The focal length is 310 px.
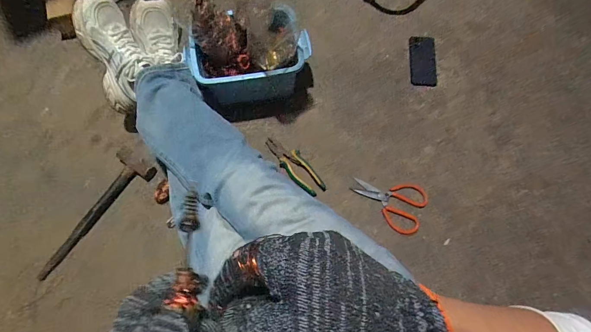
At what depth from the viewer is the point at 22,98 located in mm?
861

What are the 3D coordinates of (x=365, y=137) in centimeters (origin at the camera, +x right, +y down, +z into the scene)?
(18.5, -7.5, 82.8)

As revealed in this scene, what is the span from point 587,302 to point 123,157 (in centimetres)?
103.3

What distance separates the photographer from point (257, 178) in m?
0.53

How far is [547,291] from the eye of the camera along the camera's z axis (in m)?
0.66

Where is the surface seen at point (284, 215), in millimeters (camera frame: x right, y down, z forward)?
(-18, 80, 503)

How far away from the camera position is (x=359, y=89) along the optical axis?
0.88 meters

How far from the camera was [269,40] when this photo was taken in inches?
29.11

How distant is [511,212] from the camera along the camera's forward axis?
29.77 inches

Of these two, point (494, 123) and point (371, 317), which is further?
point (494, 123)

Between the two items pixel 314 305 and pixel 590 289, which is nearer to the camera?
pixel 314 305

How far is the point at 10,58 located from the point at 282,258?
1128 mm

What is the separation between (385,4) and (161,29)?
0.60 meters

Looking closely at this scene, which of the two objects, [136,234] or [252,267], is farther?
[136,234]

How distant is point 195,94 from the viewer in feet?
2.25

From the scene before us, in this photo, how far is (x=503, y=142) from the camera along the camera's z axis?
81.5 centimetres

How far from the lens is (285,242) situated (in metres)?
0.20

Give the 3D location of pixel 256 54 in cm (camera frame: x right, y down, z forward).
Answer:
(-9.2, -26.7, 75.1)

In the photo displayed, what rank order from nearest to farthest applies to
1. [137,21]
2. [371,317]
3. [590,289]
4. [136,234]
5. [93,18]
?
[371,317] < [590,289] < [93,18] < [137,21] < [136,234]

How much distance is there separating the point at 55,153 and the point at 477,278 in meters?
1.08

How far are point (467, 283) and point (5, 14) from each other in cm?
140.5

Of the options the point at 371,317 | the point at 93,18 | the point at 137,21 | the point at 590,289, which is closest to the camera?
the point at 371,317

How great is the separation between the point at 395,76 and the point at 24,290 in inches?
42.02
